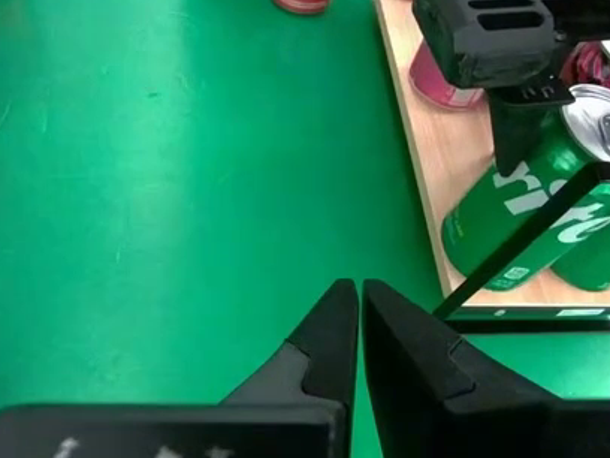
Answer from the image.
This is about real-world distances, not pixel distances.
How far do you reckon the spot at pixel (389, 74) is from the spot at pixel (130, 289)? -> 31.5 cm
Estimate depth: the spot at pixel (488, 208). -> 26.5 cm
The spot at pixel (431, 274) — depth? -> 36.1 cm
How much is the distance from the spot at pixel (408, 205) to the spot at pixel (159, 117)? -> 21.3 cm
From the camera, how far is the spot at pixel (233, 318)? -> 31.6 cm
Say the depth of the spot at pixel (408, 205). -> 39.1 cm
How far away from the viewer does the spot at pixel (159, 117) sit? -> 39.0 cm
In the actual world, the spot at pixel (431, 274) is how far from the spot at pixel (233, 318)? -> 14.9 cm
